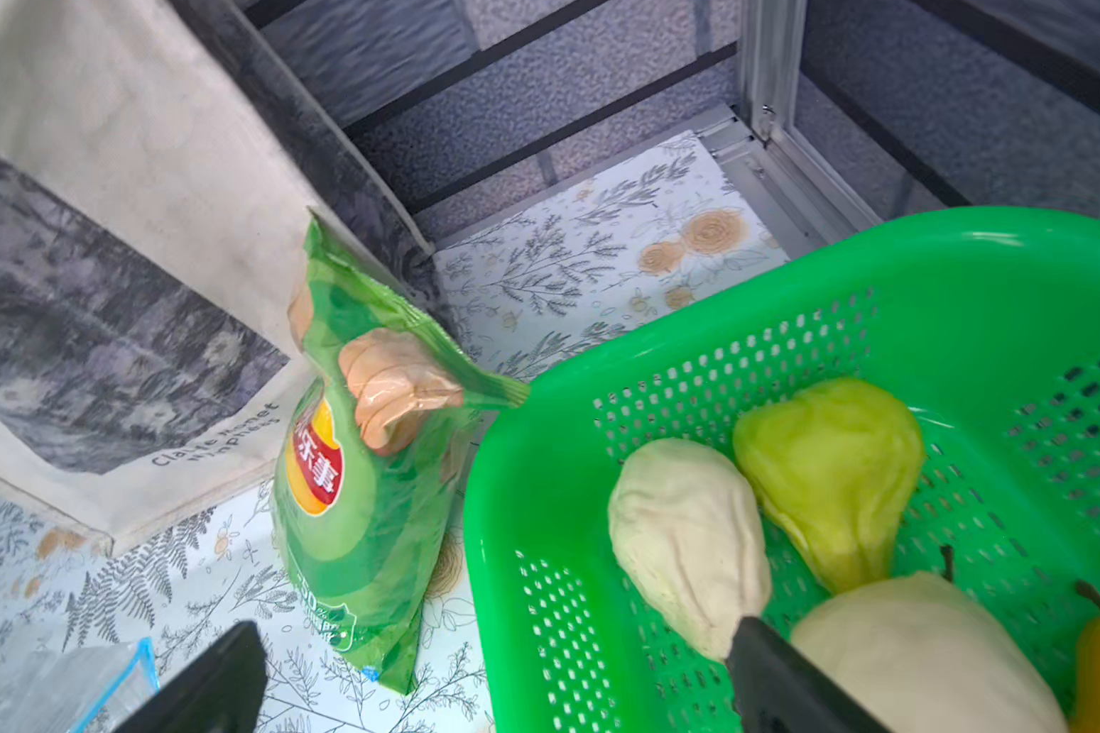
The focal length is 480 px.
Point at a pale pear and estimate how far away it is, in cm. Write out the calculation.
Pixel: (688, 541)
Endpoints: (640, 594), (750, 486)
Apparent size = sqrt((750 - 640)^2 + (594 - 486)^2) = 154 px
Real size: about 6.4 cm
Distance = focal length * real size / apparent size = 480 * 6.4 / 154 = 19.9 cm
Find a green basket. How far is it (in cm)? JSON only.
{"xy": [540, 475], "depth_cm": 23.3}
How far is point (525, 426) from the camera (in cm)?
22.2
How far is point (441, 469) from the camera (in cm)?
24.5
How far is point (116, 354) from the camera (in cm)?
27.0
